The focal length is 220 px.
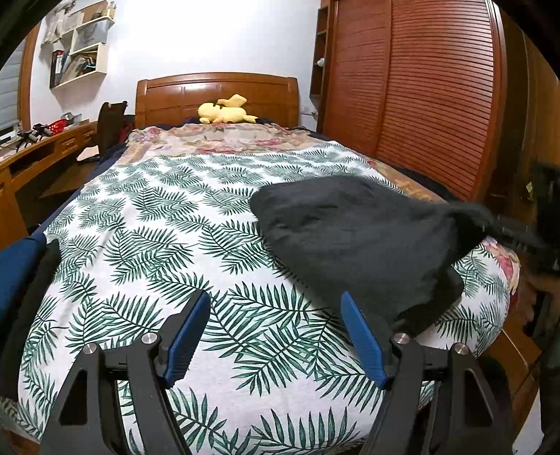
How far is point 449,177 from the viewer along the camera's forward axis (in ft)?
2.386

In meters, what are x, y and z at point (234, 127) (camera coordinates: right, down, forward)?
(-0.305, -0.686, 1.415)

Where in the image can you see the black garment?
[357,236]

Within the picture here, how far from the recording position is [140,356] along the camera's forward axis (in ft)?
0.190

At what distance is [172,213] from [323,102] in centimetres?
155.4

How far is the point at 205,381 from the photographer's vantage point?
17.5cm

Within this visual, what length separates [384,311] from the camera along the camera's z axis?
197 millimetres

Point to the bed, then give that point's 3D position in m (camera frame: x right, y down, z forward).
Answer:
(164, 218), at (-0.259, -0.023, 0.457)

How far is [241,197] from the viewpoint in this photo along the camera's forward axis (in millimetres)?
579

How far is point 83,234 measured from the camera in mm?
368

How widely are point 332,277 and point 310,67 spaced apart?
2141 millimetres

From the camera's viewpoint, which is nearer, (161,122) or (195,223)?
(195,223)

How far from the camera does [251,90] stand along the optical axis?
1608mm

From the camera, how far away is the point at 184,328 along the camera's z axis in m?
0.079

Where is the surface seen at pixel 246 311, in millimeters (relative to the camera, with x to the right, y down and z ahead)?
(-41, 105, 266)

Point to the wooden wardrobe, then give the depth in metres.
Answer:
[437, 98], 0.678 metres

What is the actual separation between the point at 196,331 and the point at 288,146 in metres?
1.183

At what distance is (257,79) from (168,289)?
1863mm

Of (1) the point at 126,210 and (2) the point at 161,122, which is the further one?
(2) the point at 161,122
